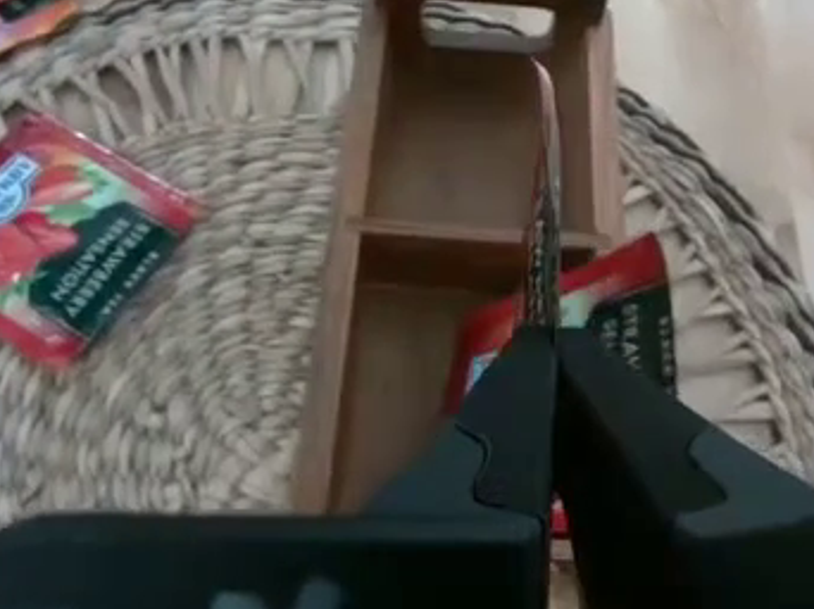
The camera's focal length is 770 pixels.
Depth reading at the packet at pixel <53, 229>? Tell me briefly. The camera is separated from the packet at pixel <53, 229> by 24.6 centimetres.
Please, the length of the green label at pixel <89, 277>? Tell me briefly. Physically, the green label at pixel <89, 277> is about 4.2 centimetres in length.
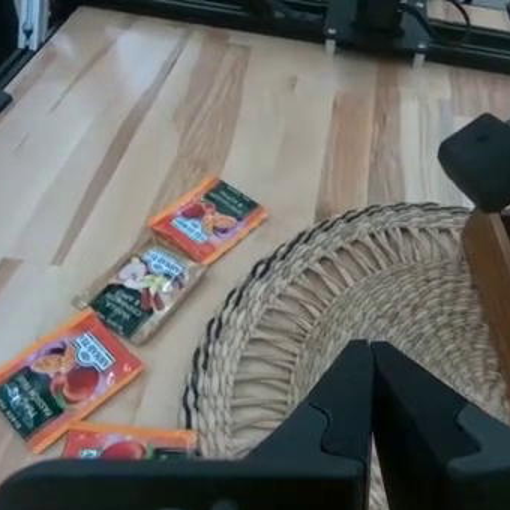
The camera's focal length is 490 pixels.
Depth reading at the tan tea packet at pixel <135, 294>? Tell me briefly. The camera is separated from the tan tea packet at pixel <135, 294> by 34.4 centimetres.
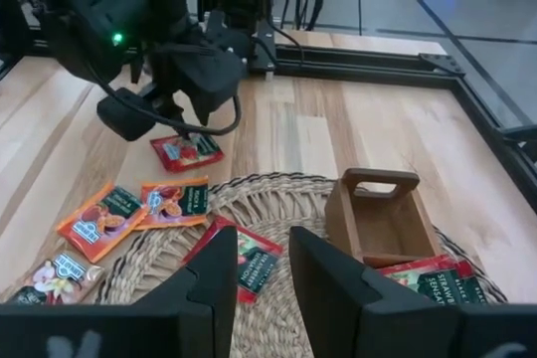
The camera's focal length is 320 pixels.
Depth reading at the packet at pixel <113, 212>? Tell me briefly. The camera is separated from the packet at pixel <113, 212> by 33.5 centimetres.
